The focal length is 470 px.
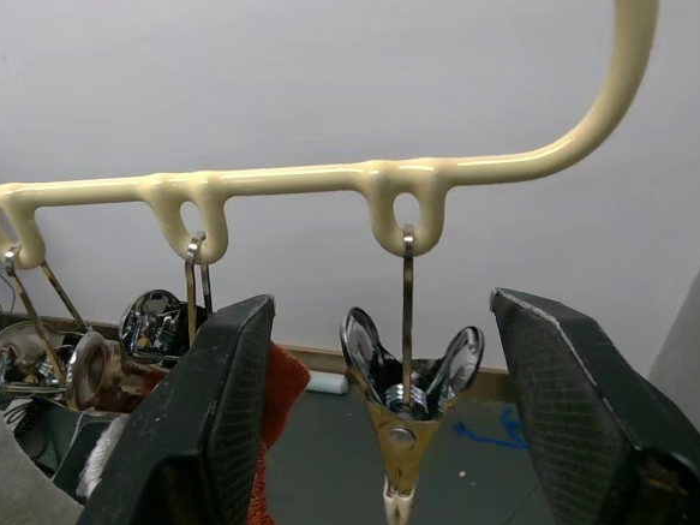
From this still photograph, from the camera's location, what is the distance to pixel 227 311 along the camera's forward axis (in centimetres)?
9.4

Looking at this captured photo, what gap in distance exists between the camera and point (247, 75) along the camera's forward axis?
0.744 m

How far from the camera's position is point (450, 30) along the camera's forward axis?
25.79 inches

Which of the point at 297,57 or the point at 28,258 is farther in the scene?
the point at 297,57

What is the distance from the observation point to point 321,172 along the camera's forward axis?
118 mm

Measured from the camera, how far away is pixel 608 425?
0.064 m

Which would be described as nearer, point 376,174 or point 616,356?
point 616,356

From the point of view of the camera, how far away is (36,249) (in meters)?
0.145

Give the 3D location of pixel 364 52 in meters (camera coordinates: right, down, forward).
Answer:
(0.022, -0.314, 0.694)

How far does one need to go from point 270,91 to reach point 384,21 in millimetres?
211

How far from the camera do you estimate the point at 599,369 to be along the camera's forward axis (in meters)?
0.069

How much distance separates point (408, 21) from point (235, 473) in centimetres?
70.4

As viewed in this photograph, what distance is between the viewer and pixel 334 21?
678mm

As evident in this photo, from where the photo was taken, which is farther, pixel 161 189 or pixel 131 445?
pixel 161 189

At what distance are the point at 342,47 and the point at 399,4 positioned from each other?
10.1cm

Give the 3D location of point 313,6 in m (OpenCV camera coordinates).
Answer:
(-0.052, -0.372, 0.672)

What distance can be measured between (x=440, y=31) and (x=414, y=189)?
63.5cm

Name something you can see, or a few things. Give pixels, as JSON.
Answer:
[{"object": "empty metal clip", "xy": [404, 409]}]
